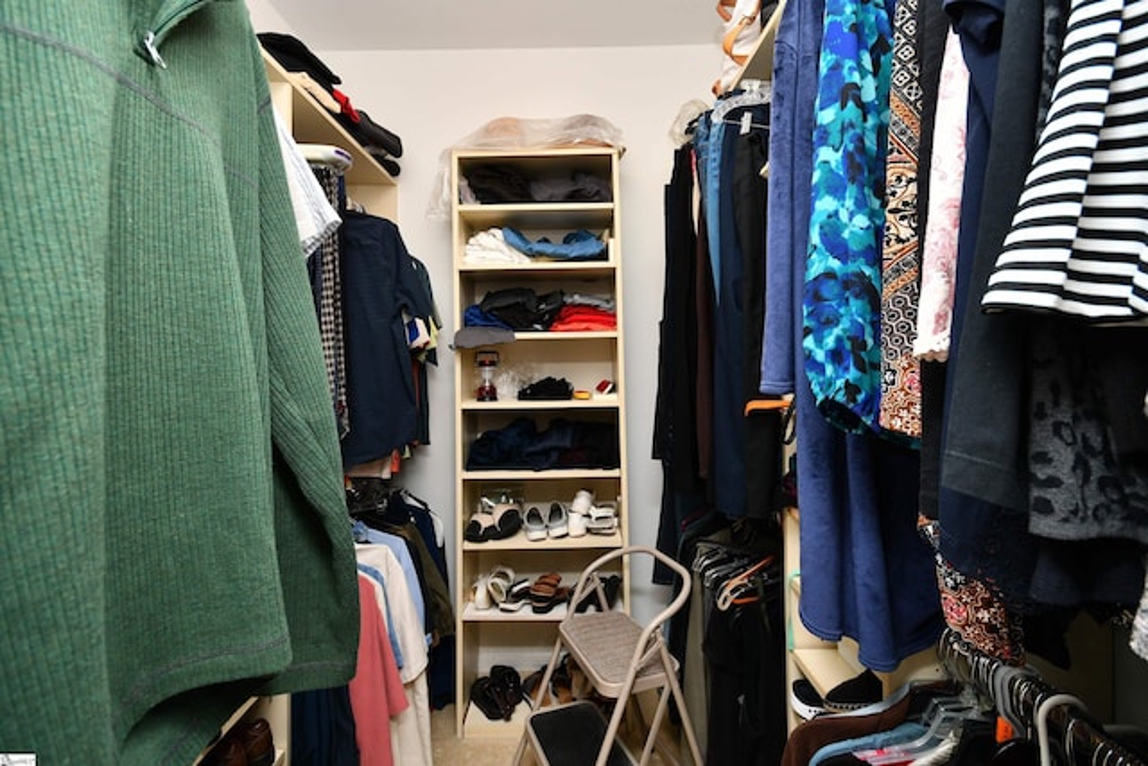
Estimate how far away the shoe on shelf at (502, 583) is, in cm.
223.4
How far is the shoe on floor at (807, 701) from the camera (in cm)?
125.3
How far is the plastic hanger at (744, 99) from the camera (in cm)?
145.8
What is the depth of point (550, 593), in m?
2.184
